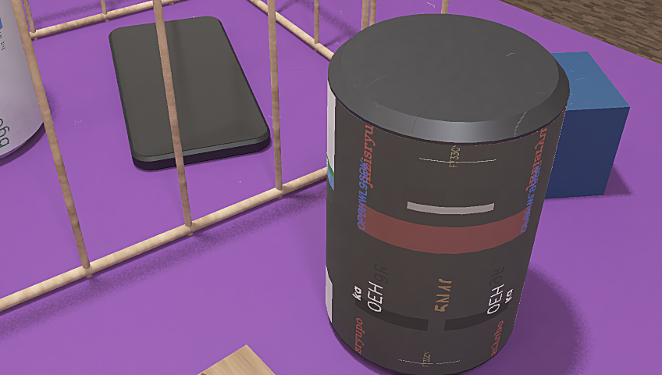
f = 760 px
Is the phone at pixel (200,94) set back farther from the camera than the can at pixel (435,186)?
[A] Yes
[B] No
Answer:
[A]
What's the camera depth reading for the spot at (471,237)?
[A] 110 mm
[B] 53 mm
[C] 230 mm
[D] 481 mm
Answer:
[C]
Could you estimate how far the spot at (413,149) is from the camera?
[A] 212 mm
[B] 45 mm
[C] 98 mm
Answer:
[A]
